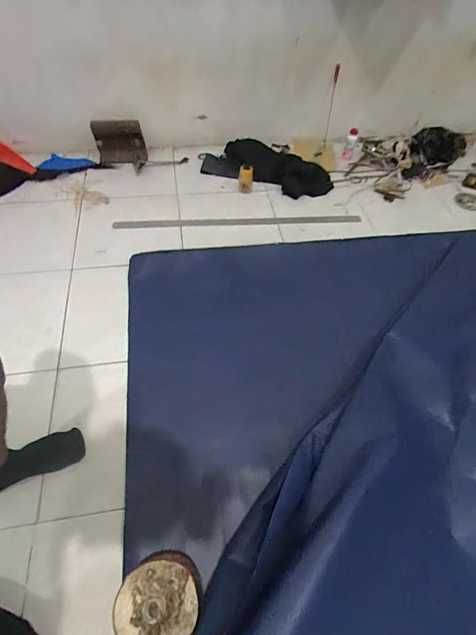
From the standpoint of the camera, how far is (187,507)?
0.88 meters

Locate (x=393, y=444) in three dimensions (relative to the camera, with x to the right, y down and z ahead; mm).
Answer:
(387, 315, 886)

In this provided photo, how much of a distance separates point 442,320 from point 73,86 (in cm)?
169.5

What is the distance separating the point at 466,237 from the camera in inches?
54.16

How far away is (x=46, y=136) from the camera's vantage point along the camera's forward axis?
1.58 meters

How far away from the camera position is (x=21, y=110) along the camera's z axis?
151.0cm

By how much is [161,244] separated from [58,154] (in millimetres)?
754

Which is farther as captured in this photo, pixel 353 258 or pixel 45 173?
pixel 45 173

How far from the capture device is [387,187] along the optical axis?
1.67 metres

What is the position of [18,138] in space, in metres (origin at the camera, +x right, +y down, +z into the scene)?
(-0.970, -0.792, 1.576)

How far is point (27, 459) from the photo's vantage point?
0.89 metres

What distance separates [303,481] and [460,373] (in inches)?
24.83

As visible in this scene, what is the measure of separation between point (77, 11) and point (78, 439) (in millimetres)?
1459

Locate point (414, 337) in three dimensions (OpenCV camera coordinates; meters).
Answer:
(0.578, 0.065, 1.168)

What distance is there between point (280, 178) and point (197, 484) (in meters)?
1.38

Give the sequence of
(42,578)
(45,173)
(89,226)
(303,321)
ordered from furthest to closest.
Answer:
(45,173) > (89,226) > (303,321) > (42,578)

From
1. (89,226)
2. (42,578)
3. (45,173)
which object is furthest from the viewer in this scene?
(45,173)

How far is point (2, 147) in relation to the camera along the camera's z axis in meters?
1.48

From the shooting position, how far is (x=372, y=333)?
3.796 feet

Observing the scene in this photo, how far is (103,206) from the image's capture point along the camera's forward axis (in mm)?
1472

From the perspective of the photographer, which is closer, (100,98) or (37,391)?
(37,391)

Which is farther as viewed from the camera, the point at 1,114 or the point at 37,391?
the point at 1,114

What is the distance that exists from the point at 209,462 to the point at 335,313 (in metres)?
0.65
